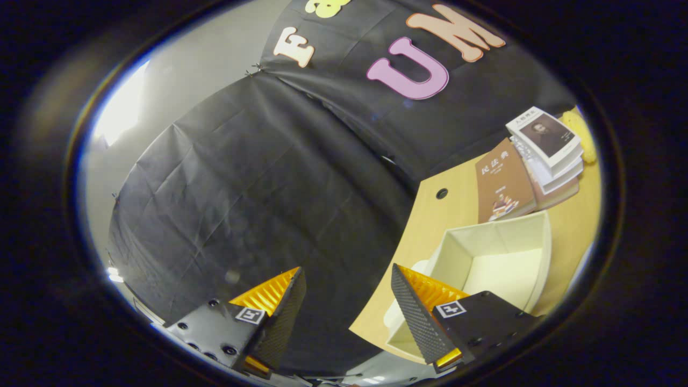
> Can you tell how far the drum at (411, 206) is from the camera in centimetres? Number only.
Can't see any drum.
> Does point (245, 145) or point (482, 119) sit farther from the camera?
point (245, 145)
> How far does the camera sit from the wooden table at (424, 237) in centimetres? Number only.
59.8
> Point (247, 162) is how far from the black cloth wall at (258, 188) in centimetres? Number only.
15.5
> Looking at this photo, what's the depth of point (443, 240) in centimetres? Number only.
26.8
